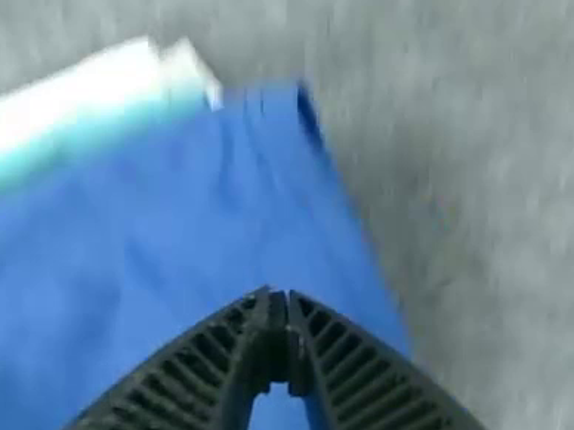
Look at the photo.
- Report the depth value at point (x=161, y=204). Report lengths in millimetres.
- ~247mm
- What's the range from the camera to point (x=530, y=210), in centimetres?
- ~27.5cm
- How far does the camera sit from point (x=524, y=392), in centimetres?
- ~27.2cm
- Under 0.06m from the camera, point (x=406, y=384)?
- no
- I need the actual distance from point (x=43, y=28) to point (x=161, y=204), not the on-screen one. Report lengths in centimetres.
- ~9.0cm
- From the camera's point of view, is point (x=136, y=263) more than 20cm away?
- yes
